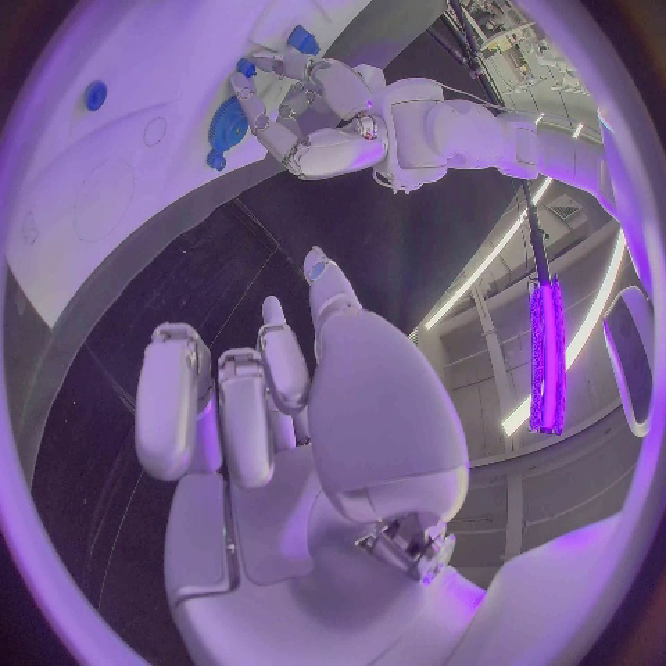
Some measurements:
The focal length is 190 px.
the surface at (240,280) distance from lens (centimeters):
76.1
the surface at (305,228) depth estimate (centimeters):
84.9
the surface at (224,138) z distance from camera (centimeters):
15.1
the surface at (465,348) distance from lens (centimeters):
247.0
larger camera distance the surface at (398,318) or the surface at (346,215):
surface at (398,318)
